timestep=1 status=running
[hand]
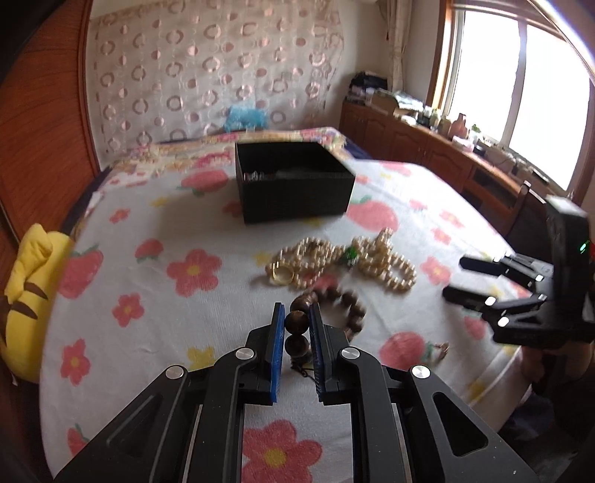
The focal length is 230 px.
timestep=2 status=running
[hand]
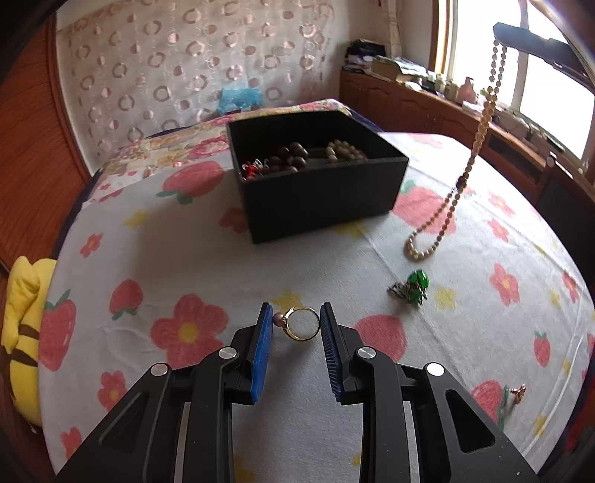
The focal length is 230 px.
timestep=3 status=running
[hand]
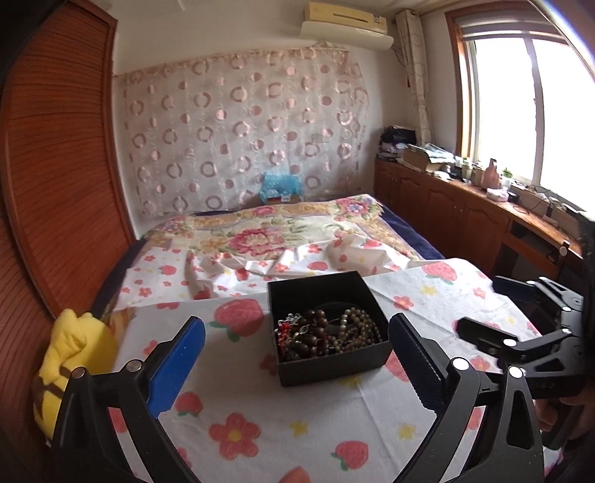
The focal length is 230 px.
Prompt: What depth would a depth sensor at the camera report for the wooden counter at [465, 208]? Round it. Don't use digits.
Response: One hundred seventeen centimetres

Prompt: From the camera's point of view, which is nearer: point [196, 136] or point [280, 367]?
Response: Point [280, 367]

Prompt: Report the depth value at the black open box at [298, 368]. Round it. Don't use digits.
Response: Twenty centimetres

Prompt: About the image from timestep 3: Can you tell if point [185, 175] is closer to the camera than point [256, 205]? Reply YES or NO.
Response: YES

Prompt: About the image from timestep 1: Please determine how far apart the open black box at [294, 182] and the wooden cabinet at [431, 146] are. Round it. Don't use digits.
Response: One hundred forty-eight centimetres

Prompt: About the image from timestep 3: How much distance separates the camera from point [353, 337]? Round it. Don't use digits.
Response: Twenty-six centimetres

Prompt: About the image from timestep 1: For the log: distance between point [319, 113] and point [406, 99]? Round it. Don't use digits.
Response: Eighty-eight centimetres

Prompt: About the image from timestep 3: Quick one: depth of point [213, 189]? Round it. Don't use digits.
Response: One hundred ninety-two centimetres

